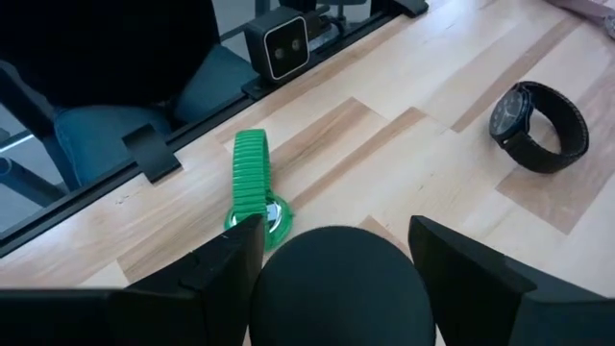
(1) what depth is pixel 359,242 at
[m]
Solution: That's 0.085 m.
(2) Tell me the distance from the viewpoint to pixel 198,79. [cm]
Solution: 63.4 cm or so.
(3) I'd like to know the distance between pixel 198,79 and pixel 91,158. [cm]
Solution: Just about 24.5 cm.
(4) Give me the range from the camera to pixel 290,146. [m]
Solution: It's roughly 0.241 m from the lens.
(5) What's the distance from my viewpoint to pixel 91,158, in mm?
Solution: About 523 mm.
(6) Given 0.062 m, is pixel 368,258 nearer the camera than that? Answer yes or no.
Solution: no
